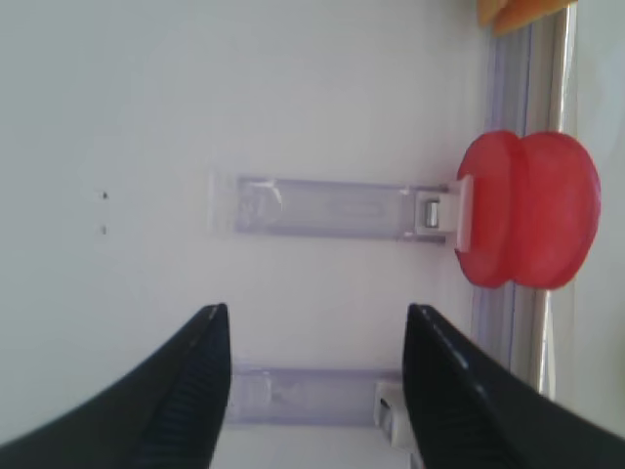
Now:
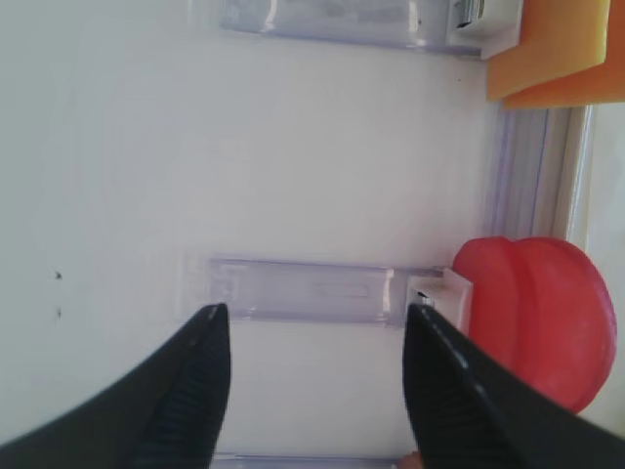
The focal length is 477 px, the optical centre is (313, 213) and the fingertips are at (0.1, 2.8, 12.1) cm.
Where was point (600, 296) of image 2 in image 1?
[591, 180]
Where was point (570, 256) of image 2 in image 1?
[567, 146]
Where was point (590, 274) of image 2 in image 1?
[584, 160]
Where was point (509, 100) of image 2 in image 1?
[498, 20]
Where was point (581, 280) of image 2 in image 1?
[576, 167]
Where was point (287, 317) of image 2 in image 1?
[308, 232]
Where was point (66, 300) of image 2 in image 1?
[111, 217]
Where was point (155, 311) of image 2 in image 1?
[189, 226]
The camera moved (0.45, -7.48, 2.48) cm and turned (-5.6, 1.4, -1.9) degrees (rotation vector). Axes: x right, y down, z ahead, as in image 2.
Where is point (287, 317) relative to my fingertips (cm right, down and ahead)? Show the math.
Match in image 1: (308, 232)
Lens distortion: small
Without the rotation = (308, 232) rotated by (5.6, -1.4, 1.9) degrees = (296, 185)
Shift in y = 185 − 317 = -132 px
Pixels from centre = 185 − 213 = -28 px
Depth = (focal length × move down − pixels from centre × move ahead) / shift = (477 × (-7.48) − (-28) × 2.48) / (-132) = (-3567.96 − (-69.44)) / (-132) = -3498.52 / (-132) = 26.5 cm
Right of the camera = (x − centre x) × depth / focal length = (287 − 313) × 26.5 / 477 = -1.4 cm
Down from the camera = (y − centre y) × depth / focal length = (317 − 213) × 26.5 / 477 = 5.8 cm
Offset = (right, down, depth) − fingertips = (-1.4, 5.8, 26.5) − (0.1, 2.8, 12.1) = (-1.5, 3.0, 14.4) cm
Between the fingers? no
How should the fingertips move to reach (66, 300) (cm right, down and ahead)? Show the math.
Match in image 1: (111, 217)
Lens distortion: small
Without the rotation = (111, 217) rotated by (5.6, -1.4, 1.9) degrees = (97, 163)
Shift in y = 163 − 300 = -137 px
Pixels from centre = 163 − 213 = -50 px
Depth = (focal length × move down − pixels from centre × move ahead) / shift = (477 × (-7.48) − (-50) × 2.48) / (-137) = (-3567.96 − (-124)) / (-137) = -3443.96 / (-137) = 25.1 cm
Right of the camera = (x − centre x) × depth / focal length = (66 − 313) × 25.1 / 477 = -13.0 cm
Down from the camera = (y − centre y) × depth / focal length = (300 − 213) × 25.1 / 477 = 4.6 cm
Offset = (right, down, depth) − fingertips = (-13.0, 4.6, 25.1) − (0.1, 2.8, 12.1) = (-13.1, 1.8, 13.0) cm
Between the fingers? no
